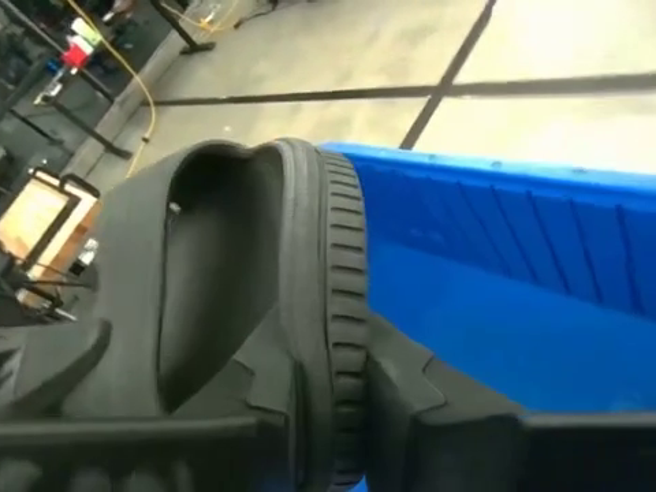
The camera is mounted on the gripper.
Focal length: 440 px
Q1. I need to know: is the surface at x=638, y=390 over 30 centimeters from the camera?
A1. yes

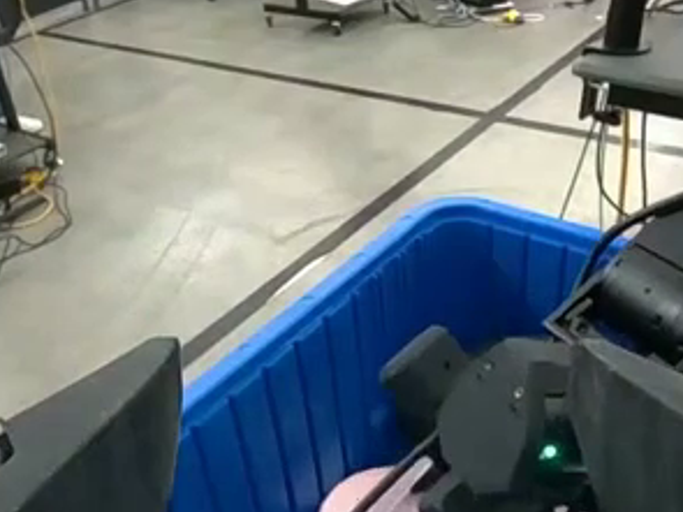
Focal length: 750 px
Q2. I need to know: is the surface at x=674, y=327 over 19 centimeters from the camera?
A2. yes

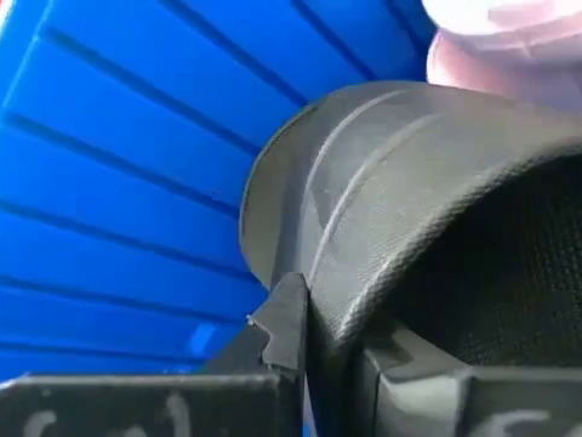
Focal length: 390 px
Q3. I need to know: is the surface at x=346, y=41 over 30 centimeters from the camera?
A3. no

